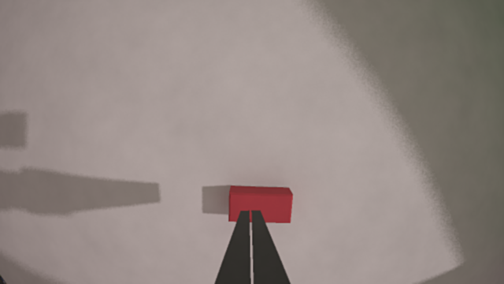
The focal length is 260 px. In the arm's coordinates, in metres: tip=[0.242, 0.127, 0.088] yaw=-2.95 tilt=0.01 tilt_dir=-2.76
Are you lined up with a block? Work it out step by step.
Block: at (262, 199)
Going straight down, the gripper lands at: (249, 196)
Offset right in the image ~ 0.010 m
Offset up in the image ~ -0.003 m
Image right, in the arm's axes = (cos(yaw), sin(yaw)) = (cos(-2.95), sin(-2.95)) = (-0.982, -0.190)
Image up, in the arm's axes = (-sin(yaw), cos(yaw)) = (0.190, -0.982)
Move = offset right * image right + offset up * image up = 0.010 * (-0.982, -0.190) + (-0.003) * (0.190, -0.982) = (-0.010, 0.001) m
New position = tip + move = (0.242, 0.127) + (-0.010, 0.001) = (0.232, 0.128) m
Length of the move = sqrt((-0.010)**2 + 0.001**2) = 0.010 m
Lined up (within 0.02 m)? 0.010 < 0.02, so yes
